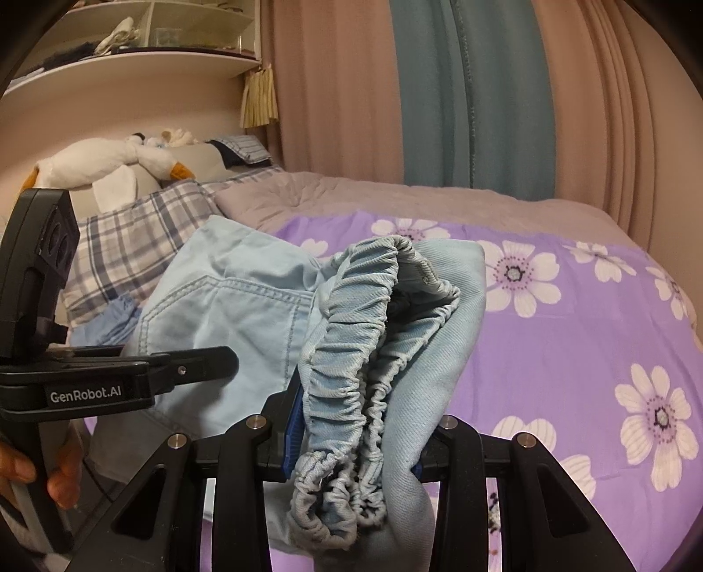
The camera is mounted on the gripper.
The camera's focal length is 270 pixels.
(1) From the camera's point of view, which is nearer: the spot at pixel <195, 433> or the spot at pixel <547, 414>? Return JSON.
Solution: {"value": "spot at pixel <195, 433>"}
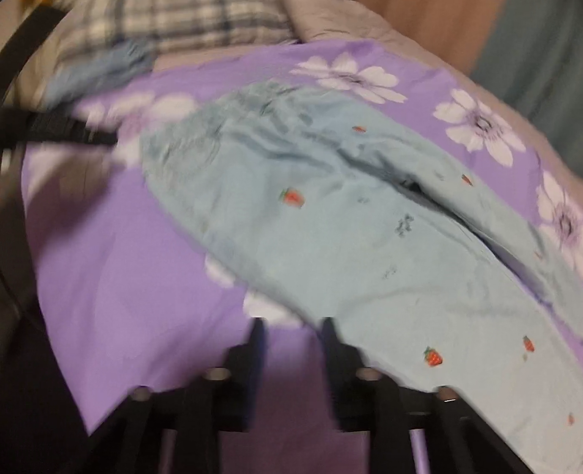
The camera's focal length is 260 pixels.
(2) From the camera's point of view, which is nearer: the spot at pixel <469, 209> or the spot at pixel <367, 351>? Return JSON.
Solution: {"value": "spot at pixel <367, 351>"}
